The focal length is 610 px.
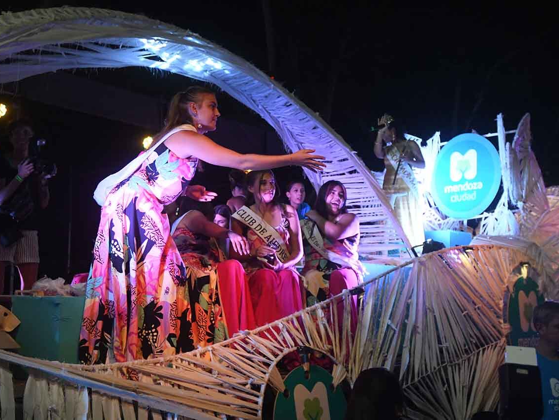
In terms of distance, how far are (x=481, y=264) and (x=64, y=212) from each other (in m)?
4.76

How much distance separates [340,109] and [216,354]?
1282 cm

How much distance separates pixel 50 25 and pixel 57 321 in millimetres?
1529

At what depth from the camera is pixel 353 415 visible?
8.10 feet

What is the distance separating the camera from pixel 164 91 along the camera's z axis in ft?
27.3

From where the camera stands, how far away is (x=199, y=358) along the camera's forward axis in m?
3.11

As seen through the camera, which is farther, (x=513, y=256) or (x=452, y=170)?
(x=452, y=170)

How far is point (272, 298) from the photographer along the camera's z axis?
14.6 ft

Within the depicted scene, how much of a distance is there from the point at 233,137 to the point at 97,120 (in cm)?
253

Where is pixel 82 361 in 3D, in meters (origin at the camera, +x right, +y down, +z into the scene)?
(-1.05, 0.81, 3.29)

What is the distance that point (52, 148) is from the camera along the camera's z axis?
6895mm

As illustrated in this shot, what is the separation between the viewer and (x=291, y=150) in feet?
17.2

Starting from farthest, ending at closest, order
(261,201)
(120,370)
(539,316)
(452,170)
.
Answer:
(452,170) > (261,201) > (539,316) > (120,370)

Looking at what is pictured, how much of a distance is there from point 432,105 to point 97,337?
619 inches

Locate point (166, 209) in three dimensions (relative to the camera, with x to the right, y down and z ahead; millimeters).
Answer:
(-818, -7, 4471)

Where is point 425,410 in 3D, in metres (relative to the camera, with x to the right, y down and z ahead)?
(0.99, 1.37, 4.18)

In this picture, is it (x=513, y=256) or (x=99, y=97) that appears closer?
(x=513, y=256)

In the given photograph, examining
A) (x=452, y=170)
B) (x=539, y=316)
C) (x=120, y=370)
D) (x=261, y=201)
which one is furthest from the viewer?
(x=452, y=170)

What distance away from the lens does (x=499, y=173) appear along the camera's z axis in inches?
260

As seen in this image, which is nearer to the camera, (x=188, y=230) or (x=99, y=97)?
(x=188, y=230)

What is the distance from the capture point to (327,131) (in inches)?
194

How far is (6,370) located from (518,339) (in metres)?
3.49

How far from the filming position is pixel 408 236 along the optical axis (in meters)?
6.65
